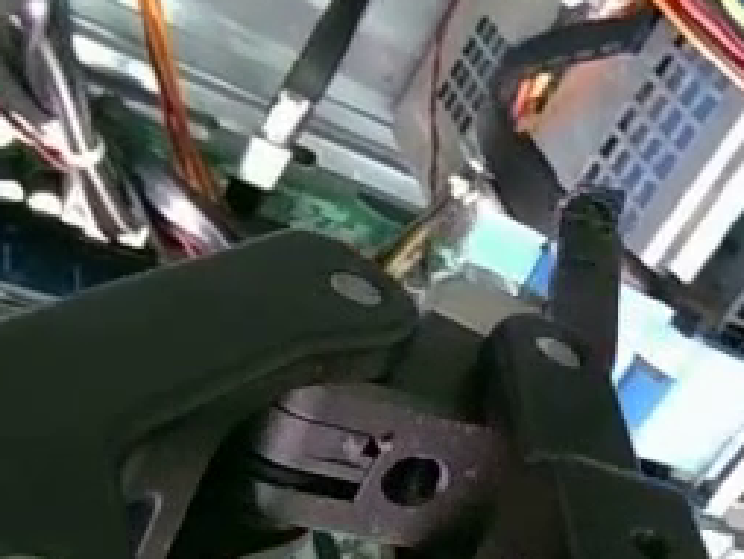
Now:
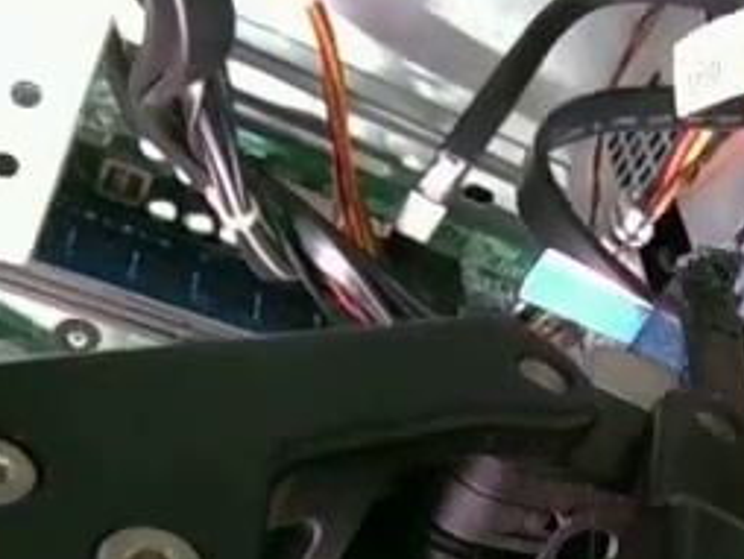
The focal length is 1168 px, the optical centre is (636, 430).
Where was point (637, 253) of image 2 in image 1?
[490, 191]
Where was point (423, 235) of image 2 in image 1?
[267, 183]
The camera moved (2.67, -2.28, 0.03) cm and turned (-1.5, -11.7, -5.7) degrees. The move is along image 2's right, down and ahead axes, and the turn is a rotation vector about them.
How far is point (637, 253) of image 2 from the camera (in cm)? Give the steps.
Same point in image 1: (490, 191)
Lens distortion: small
Without the rotation = (490, 191) rotated by (1.5, 11.7, 5.7) degrees = (755, 158)
Shift in x = 755 − 637 = 118 px
Pixels from centre = 755 − 636 = 119 px
Depth = (focal length × move right − pixels from centre × move ahead) ÷ shift = (1168 × 2.67 − 119 × 0.03) ÷ 118 = (3118.56 − 3.57) ÷ 118 = 3114.99 ÷ 118 = 26.4 cm
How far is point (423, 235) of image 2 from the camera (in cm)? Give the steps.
Same point in image 1: (267, 183)
Lens distortion: small
Without the rotation = (267, 183) rotated by (1.5, 11.7, 5.7) degrees = (541, 139)
Shift in x = 541 − 423 = 118 px
Pixels from centre = 541 − 636 = -95 px
Depth = (focal length × move right − pixels from centre × move ahead) ÷ shift = (1168 × 2.67 − (-95) × 0.03) ÷ 118 = (3118.56 − (-2.85)) ÷ 118 = 3121.41 ÷ 118 = 26.5 cm
